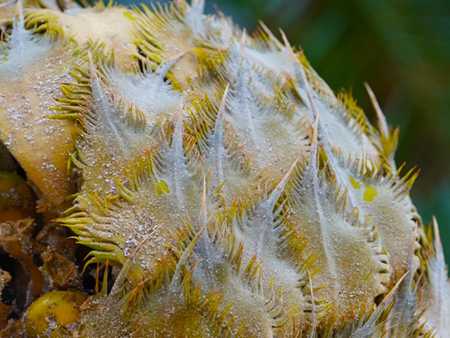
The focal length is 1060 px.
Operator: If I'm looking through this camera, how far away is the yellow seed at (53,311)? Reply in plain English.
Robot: The yellow seed at (53,311) sits about 39.6 centimeters away.
